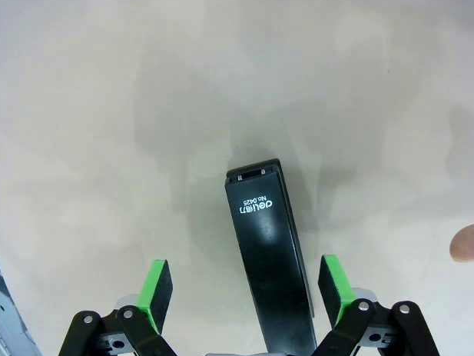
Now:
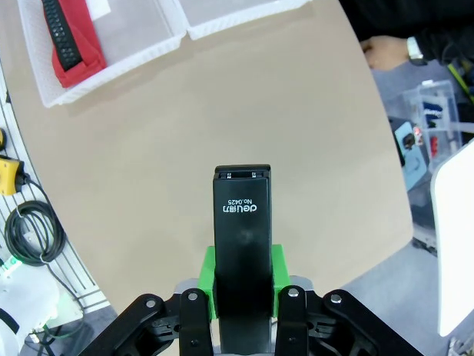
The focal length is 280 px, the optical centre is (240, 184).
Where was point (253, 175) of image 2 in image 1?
moved
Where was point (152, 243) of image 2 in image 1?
[59, 215]
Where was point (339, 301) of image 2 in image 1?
on the gripper
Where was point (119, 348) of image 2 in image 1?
on the gripper
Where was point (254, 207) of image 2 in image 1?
moved
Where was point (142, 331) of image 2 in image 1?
on the gripper
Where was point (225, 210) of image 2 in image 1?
moved
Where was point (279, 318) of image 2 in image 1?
on the gripper
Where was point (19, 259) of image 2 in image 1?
out of view
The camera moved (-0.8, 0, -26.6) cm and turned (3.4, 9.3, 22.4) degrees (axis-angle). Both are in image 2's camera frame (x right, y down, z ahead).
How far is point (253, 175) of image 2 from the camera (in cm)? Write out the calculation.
Same point in image 1: it moved, so can't triangulate
Estimated depth ≈ 12.6 cm
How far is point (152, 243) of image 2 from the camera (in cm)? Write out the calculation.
Same point in image 1: (59, 215)
Lens distortion: too large to triangulate
Estimated depth ≈ 42.8 cm
